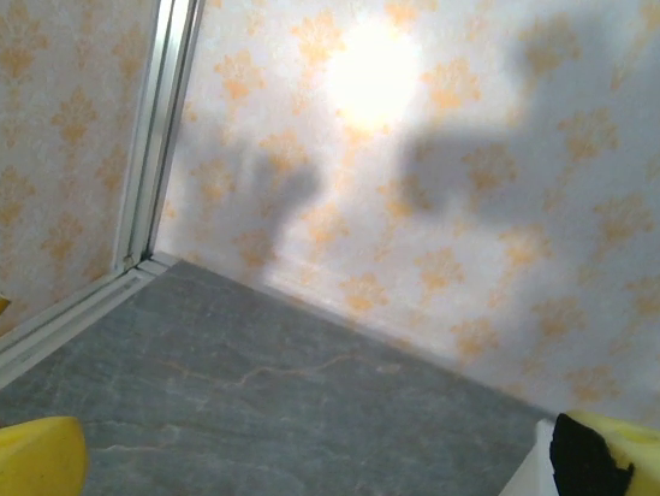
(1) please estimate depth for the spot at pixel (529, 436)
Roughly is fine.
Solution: 49 cm
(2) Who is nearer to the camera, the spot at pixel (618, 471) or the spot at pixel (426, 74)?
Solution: the spot at pixel (618, 471)
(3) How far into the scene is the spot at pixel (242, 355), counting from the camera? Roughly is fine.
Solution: 45 cm
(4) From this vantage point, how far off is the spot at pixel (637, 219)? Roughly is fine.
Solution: 49 cm
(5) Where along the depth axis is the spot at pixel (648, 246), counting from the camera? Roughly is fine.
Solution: 50 cm
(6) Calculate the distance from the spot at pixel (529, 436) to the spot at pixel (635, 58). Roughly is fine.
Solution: 38 cm
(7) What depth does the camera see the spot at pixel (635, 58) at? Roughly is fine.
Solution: 45 cm
